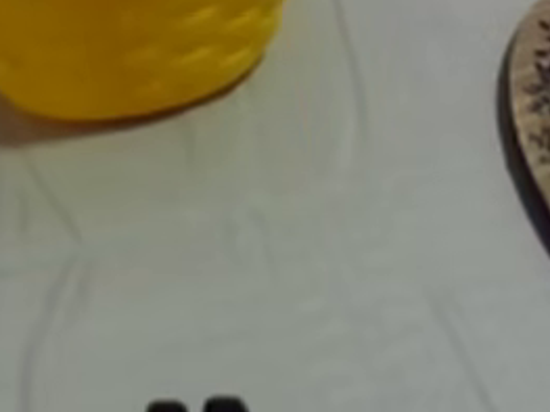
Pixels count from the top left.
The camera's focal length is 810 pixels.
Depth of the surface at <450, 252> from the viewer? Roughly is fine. ~341 mm
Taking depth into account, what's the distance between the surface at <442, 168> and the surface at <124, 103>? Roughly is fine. ~150 mm
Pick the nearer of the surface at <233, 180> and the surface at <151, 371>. The surface at <151, 371>
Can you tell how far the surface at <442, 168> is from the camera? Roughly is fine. ~371 mm
